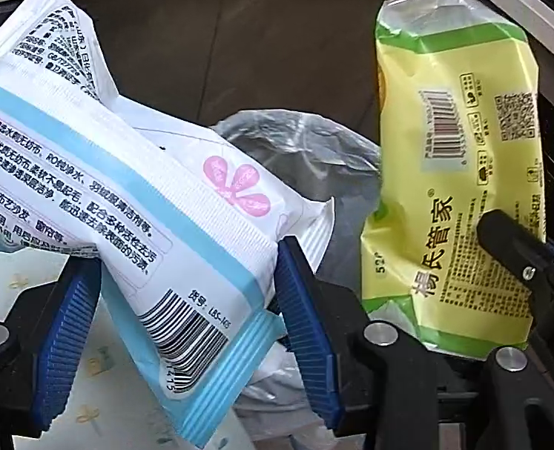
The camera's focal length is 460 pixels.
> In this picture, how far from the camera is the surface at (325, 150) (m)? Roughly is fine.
0.42 m
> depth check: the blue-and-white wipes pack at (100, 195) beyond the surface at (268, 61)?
no
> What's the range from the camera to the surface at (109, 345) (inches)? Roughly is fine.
10 in
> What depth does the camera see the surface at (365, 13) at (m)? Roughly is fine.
0.79 m
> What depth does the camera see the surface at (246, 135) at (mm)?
393 mm
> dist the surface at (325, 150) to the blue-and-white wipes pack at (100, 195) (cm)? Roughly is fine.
35 cm
